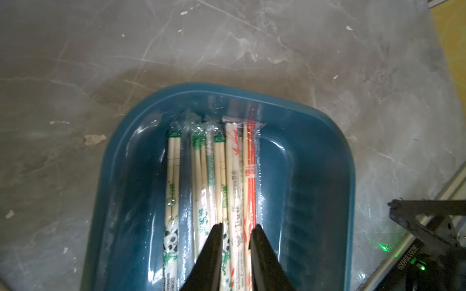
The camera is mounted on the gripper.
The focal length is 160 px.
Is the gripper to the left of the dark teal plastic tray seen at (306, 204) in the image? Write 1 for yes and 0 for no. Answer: 1
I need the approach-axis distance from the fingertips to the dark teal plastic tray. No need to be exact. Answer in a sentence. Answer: Projected onto the approach axis, the distance from the fingertips to the dark teal plastic tray comes to 5 cm.
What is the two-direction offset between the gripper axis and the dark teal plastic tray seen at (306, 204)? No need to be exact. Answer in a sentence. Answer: The in-plane displacement from the gripper axis to the dark teal plastic tray seen at (306, 204) amounts to 7 cm right and 3 cm down.
